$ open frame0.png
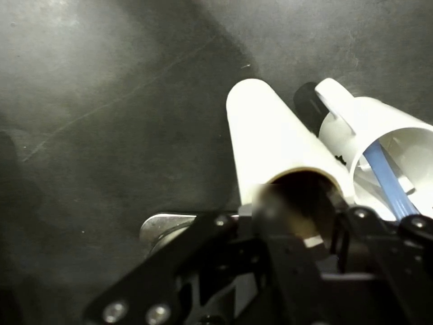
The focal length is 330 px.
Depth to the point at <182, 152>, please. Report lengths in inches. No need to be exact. 15 inches
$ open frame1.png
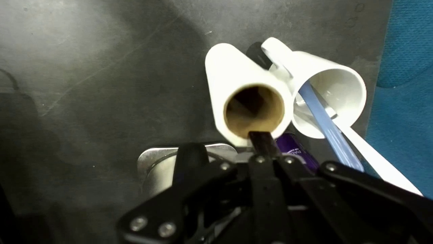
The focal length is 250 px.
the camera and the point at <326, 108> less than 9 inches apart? nope
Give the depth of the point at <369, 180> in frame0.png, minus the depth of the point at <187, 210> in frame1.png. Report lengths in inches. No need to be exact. 9 inches
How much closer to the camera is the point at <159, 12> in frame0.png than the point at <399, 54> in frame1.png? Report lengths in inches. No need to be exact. 23 inches
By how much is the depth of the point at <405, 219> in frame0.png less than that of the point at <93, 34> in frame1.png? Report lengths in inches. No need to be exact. 8 inches
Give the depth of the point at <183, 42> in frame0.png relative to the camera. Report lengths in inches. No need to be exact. 13 inches
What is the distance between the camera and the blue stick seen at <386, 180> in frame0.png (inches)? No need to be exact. 11 inches
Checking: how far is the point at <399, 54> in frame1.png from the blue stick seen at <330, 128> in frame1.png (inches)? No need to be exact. 33 inches
